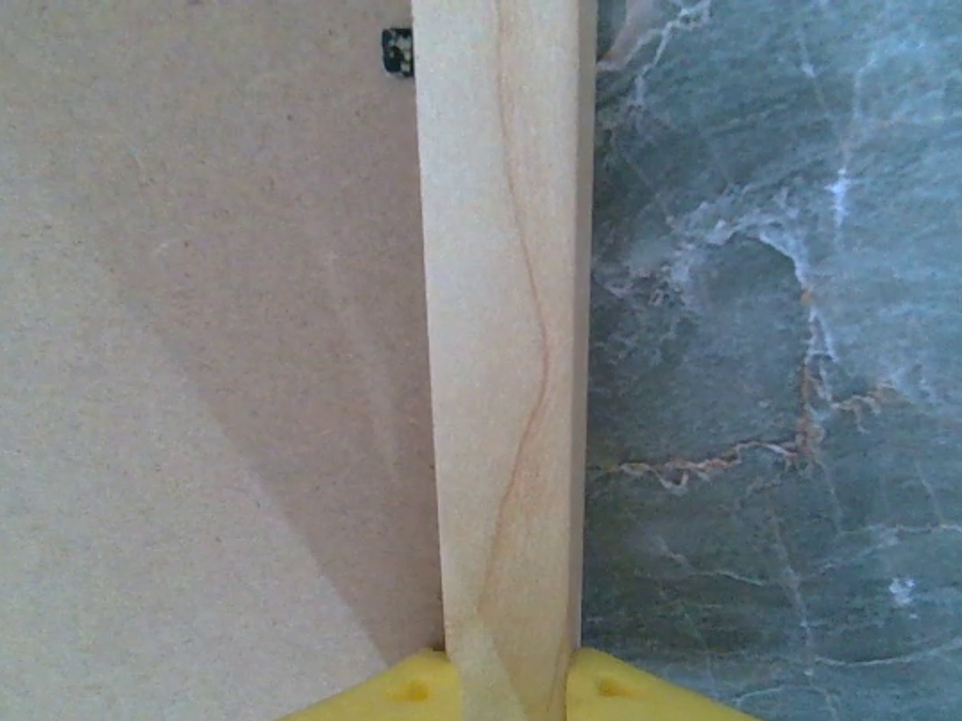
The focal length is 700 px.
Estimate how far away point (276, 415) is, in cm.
9.6
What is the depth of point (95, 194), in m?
0.09
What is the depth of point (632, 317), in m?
0.08
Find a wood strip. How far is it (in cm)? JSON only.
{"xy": [503, 70], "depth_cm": 6.6}
